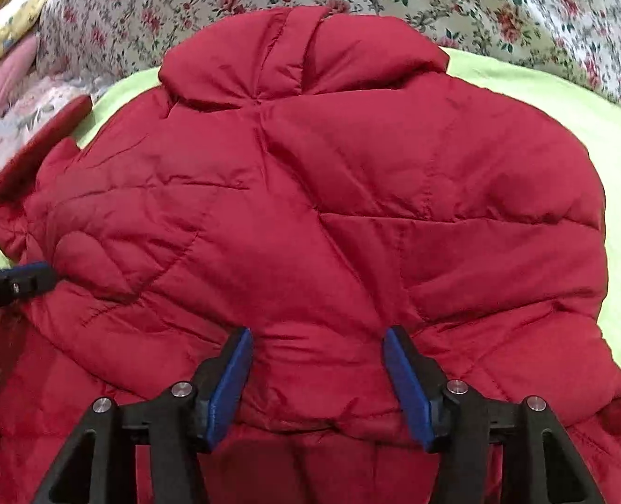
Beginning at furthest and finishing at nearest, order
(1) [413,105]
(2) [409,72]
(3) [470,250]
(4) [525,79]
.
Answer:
(4) [525,79] → (2) [409,72] → (1) [413,105] → (3) [470,250]

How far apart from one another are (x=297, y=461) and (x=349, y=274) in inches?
2.90

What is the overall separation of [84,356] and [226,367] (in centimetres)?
8.3

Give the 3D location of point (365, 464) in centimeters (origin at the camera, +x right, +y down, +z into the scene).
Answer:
(1.8, 7.1, 7.6)

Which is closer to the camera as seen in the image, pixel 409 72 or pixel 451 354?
pixel 451 354

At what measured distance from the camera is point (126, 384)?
95 mm

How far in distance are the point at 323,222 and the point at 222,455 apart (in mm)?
103

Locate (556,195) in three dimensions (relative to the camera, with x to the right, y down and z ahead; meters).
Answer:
(0.106, -0.025, 0.089)

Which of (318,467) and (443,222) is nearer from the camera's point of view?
(318,467)

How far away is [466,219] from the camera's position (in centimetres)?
10.6

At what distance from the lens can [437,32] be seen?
25.0cm

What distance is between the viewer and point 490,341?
8.9 cm

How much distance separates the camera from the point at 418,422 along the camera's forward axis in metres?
0.066

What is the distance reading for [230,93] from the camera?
19.9cm

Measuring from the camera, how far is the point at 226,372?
80mm

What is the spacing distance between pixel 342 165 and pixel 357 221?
0.030 m

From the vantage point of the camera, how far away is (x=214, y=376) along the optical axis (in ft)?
0.256

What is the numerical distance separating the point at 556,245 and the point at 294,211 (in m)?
0.117

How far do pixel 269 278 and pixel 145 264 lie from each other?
59 mm

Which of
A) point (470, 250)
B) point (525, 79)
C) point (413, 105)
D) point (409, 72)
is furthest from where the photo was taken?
point (525, 79)

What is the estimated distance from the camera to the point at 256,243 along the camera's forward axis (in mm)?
116

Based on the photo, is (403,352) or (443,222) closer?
(403,352)

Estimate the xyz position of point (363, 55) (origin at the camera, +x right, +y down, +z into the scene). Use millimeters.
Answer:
(38, -143, 170)
